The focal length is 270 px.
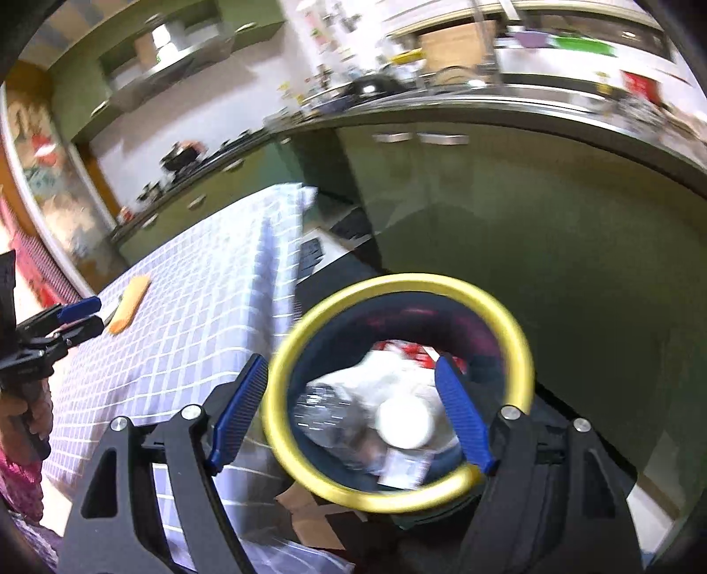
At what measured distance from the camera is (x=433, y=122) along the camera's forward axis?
0.48 metres

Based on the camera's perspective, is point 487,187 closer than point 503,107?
No

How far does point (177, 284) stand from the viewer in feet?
1.27

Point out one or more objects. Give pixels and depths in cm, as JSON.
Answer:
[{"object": "towel", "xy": [379, 379], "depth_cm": 24.5}, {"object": "orange wrapper", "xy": [131, 303], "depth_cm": 37.9}, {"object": "bin", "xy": [283, 361], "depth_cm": 26.1}]

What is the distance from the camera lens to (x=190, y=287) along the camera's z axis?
357 mm

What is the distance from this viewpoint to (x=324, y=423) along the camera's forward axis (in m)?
0.21

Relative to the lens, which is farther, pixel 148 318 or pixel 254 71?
pixel 254 71

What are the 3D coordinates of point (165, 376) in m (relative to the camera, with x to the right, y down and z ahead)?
(-0.199, 0.094, 0.232)

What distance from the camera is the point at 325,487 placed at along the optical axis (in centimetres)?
15.5

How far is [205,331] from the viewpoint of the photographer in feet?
0.86

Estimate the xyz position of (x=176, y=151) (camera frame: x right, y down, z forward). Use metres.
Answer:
(-1.168, -0.926, 1.378)

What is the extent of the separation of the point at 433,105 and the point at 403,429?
1.849 feet

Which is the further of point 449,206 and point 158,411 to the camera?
point 449,206

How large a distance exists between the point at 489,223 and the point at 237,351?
1.769 ft

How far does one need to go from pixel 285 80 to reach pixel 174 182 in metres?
1.23

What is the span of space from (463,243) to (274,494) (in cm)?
65.9

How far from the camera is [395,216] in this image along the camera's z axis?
2.895ft

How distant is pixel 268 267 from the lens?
357mm
